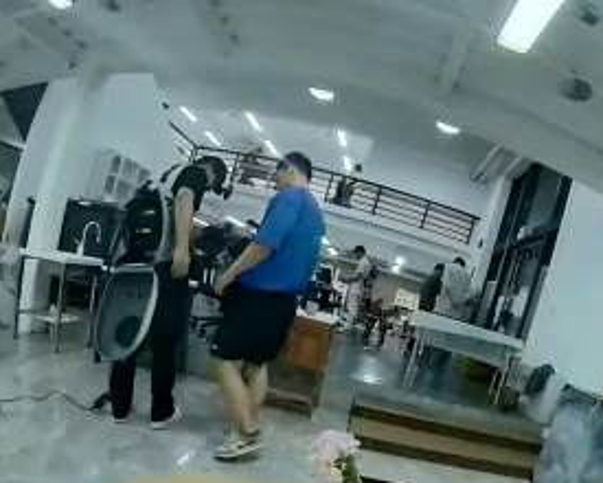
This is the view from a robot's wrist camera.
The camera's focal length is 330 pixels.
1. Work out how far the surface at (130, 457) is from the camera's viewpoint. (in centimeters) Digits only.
140
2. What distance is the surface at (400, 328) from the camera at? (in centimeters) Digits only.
533
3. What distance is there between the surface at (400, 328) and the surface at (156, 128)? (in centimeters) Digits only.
507
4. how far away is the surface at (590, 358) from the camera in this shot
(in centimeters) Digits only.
192
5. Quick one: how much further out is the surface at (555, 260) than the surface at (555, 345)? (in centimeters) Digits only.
60
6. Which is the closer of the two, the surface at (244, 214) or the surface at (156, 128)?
surface at (156, 128)
